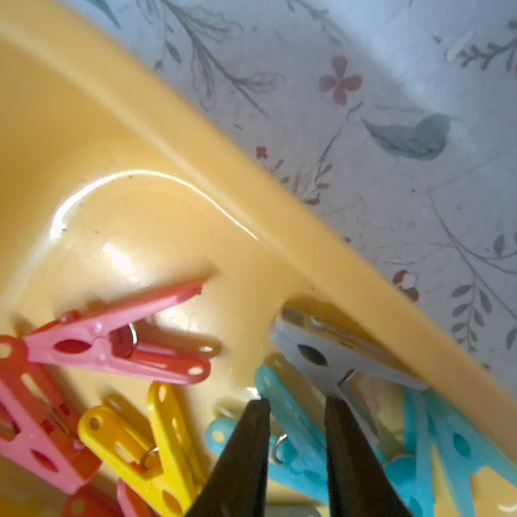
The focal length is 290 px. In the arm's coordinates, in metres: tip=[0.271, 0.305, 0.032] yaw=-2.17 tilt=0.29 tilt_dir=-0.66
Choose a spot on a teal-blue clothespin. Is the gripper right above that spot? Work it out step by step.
Teal-blue clothespin: at (291, 431)
Going straight down, the gripper lands at: (297, 398)
Offset right in the picture ≈ -0.002 m
Offset up in the picture ≈ -0.010 m
Picture right, in the arm's axes = (cos(yaw), sin(yaw)) = (cos(-2.17), sin(-2.17)) = (-0.564, -0.826)
Picture up, in the arm's axes = (-sin(yaw), cos(yaw)) = (0.826, -0.564)
Move = offset right × picture right + offset up × picture up = -0.002 × (-0.564, -0.826) + (-0.010) × (0.826, -0.564) = (-0.007, 0.007) m
Target = tip + move = (0.271, 0.305) + (-0.007, 0.007) = (0.264, 0.312) m
Length of the move = √((-0.007)² + 0.007²) = 0.010 m
Lined up (within 0.02 m)? 0.010 < 0.02, so yes
